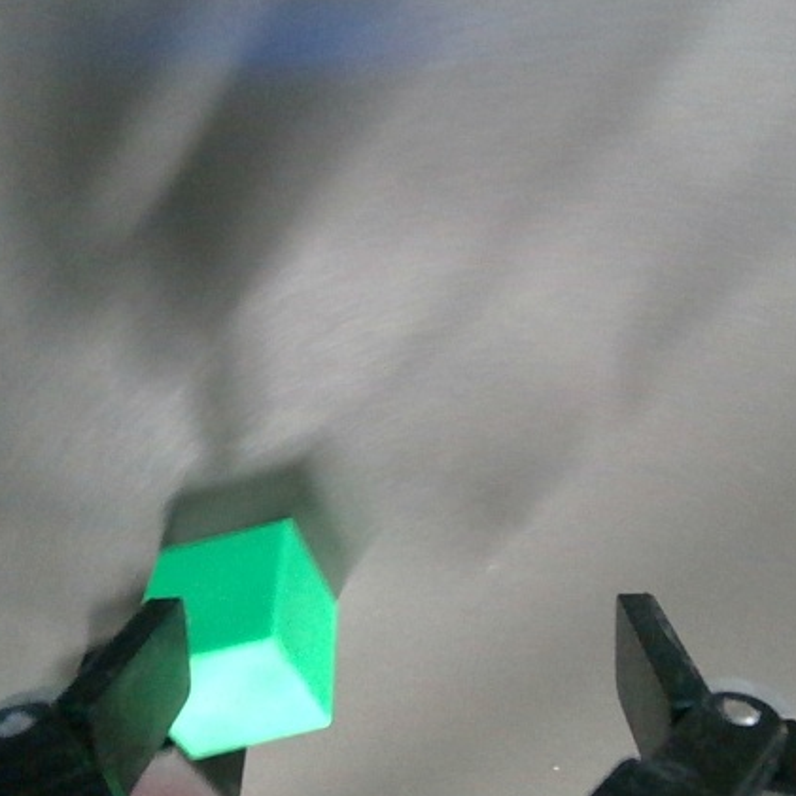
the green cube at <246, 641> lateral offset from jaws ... left by 3cm
